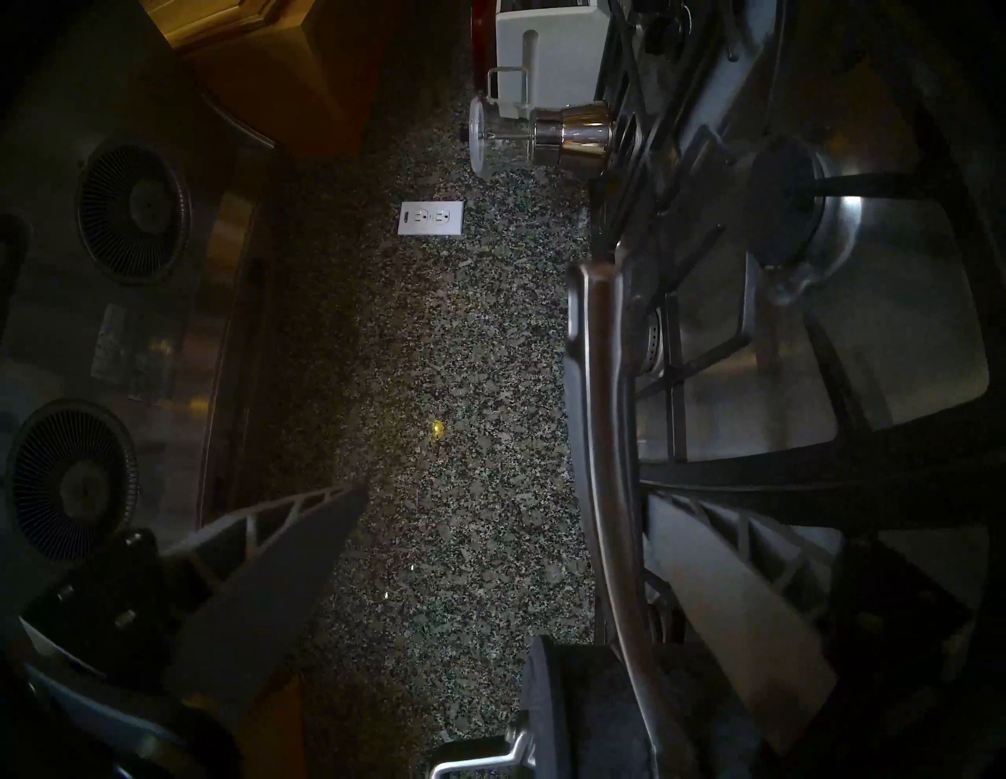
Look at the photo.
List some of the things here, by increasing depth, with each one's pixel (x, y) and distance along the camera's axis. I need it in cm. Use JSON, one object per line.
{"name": "silver moka pot", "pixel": [577, 139], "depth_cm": 46.5}
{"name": "wooden cabinet", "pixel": [302, 74], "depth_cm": 51.5}
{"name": "white electrical outlet", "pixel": [421, 218], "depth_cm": 66.3}

